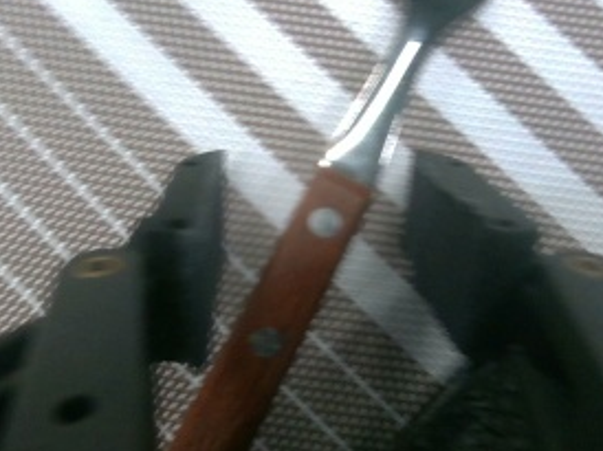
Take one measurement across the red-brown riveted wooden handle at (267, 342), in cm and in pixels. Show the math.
Actual span: about 1.3 cm
Endpoints: (235, 326), (294, 355)
Apparent span = sqrt((294 - 235)^2 + (355 - 326)^2) = 66 px
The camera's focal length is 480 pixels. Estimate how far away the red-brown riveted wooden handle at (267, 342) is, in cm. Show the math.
Distance from the camera = focal length * actual span / apparent span = 480 * 1.3 / 66 = 9.5 cm
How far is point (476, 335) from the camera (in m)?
0.079
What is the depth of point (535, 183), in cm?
10.9
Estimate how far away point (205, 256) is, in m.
0.079
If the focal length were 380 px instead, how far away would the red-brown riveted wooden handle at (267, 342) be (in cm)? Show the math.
Distance from the camera = focal length * actual span / apparent span = 380 * 1.3 / 66 = 7.5 cm
